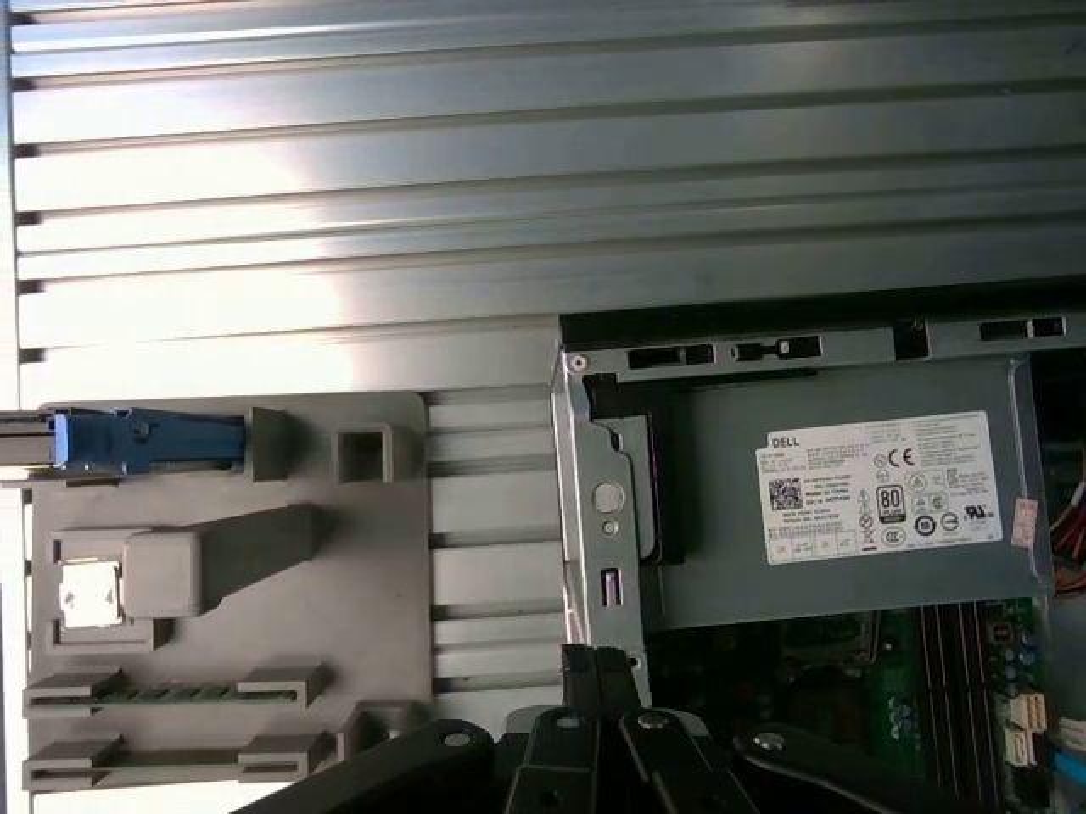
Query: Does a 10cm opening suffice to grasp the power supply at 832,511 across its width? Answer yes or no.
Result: yes
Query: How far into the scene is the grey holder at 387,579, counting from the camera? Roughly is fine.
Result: 37cm
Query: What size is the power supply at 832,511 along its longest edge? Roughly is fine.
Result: 12cm
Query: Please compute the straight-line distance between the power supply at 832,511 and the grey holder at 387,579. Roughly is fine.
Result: 24cm
